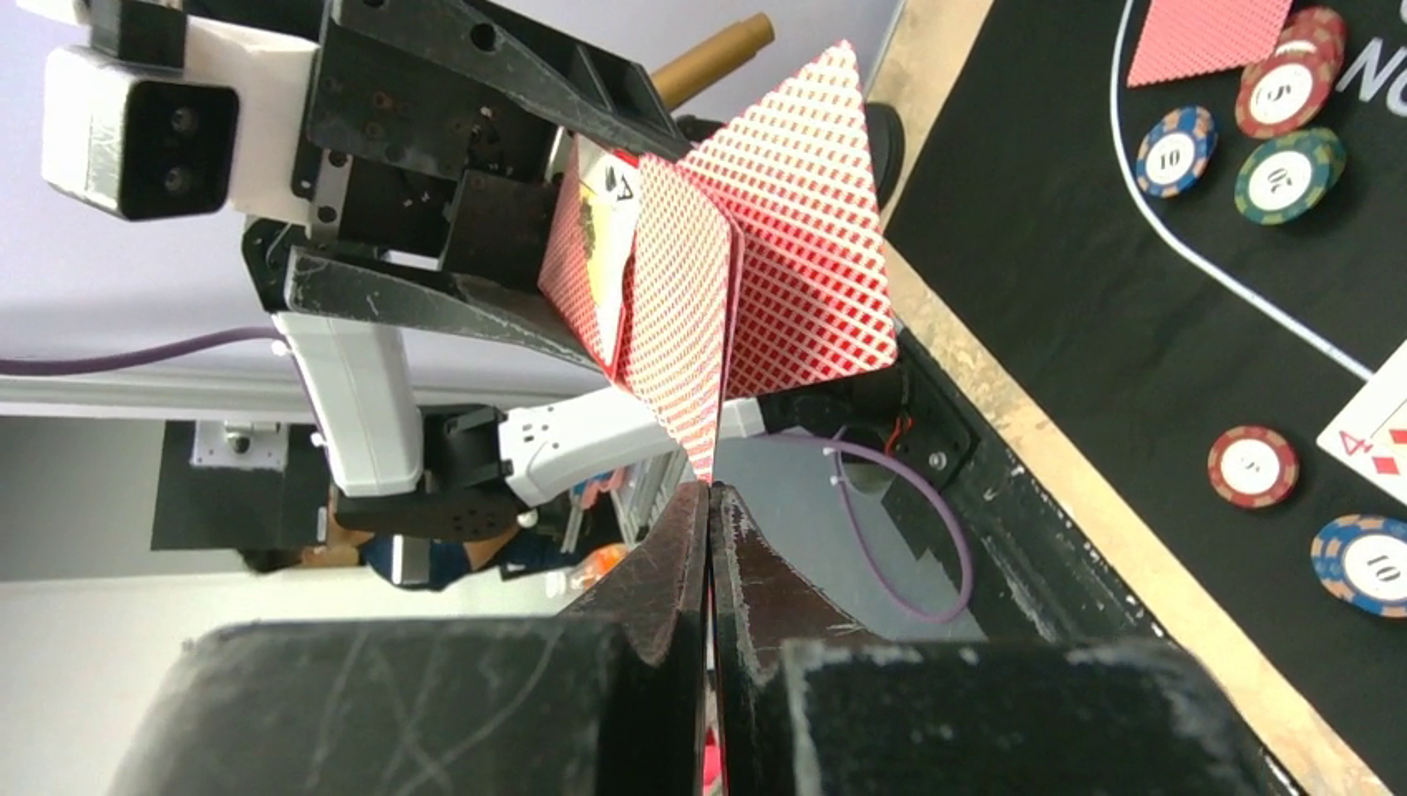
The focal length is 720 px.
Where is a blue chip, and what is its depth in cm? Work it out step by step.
Location: (1361, 543)
Endpoints: (1358, 514), (1358, 607)
Apparent span = 607 - 514 = 93 px
True span ≈ 4.0 cm
Depth = focal length * true span / apparent span = 720 * 4.0 / 93 = 31.0 cm
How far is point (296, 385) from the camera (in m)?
0.82
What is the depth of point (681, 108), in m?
0.70
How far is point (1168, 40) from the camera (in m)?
0.41
